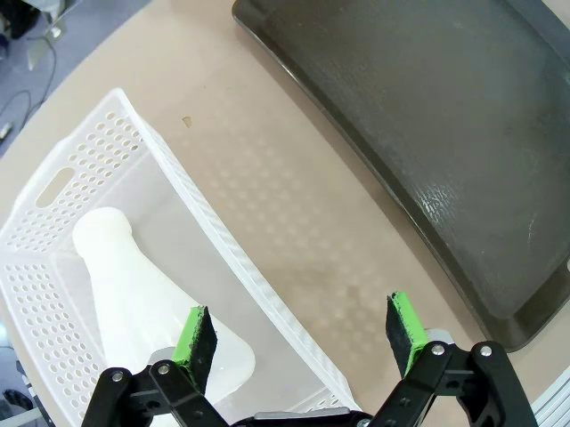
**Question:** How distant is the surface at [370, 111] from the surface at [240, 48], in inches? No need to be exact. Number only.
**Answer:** 6

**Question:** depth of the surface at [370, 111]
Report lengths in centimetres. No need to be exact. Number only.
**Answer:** 26

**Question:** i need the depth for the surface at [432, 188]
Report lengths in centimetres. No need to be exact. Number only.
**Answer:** 25

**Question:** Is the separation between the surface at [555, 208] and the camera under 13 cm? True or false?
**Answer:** false

